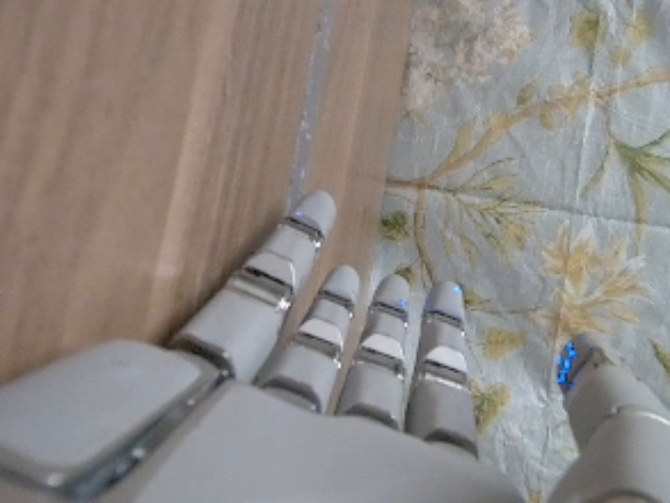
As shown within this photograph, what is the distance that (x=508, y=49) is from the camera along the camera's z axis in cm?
47.0

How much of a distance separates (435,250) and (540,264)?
9.7 centimetres

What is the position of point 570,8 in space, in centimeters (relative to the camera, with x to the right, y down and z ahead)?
(21.6, -20.4, 45.3)

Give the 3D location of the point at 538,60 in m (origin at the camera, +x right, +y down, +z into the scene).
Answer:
(0.189, -0.161, 0.458)

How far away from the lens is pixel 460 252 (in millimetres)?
463

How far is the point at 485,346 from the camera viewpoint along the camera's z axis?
0.449 meters

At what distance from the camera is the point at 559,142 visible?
1.448 feet

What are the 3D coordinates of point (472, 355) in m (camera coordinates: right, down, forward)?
(0.129, 0.089, 0.451)

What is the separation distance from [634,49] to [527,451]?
13.54 inches

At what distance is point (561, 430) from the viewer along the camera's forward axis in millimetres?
420

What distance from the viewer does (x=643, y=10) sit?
16.89 inches

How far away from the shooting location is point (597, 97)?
17.10 inches

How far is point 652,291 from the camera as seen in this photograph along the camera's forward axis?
0.406 meters

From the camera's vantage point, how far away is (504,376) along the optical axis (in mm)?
441

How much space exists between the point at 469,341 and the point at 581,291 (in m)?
0.109
